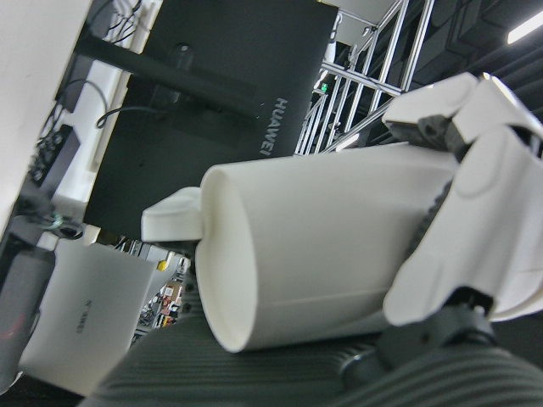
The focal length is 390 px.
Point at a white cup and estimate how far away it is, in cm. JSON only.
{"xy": [300, 252], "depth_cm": 10.5}
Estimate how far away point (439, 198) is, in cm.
10.8
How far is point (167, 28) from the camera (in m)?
0.72
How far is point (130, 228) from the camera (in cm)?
68.8
